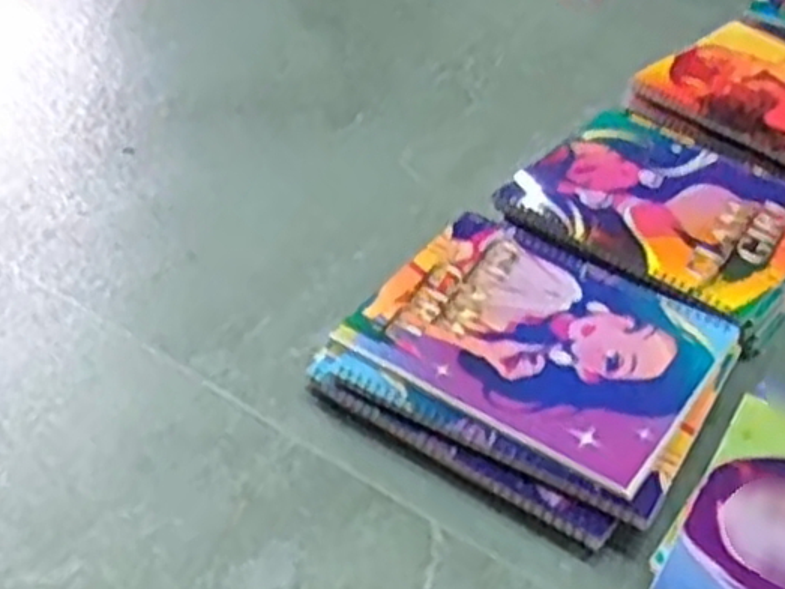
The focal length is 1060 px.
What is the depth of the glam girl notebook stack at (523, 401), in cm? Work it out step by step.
Edge pixels: (380, 285), (689, 453)
True span ≈ 21.0 cm
Apparent span = √((689 − 380)² + (453 − 285)²) = 352 px
Depth = focal length × true span ÷ apparent span = 1060 × 21.0 ÷ 352 = 63.2 cm
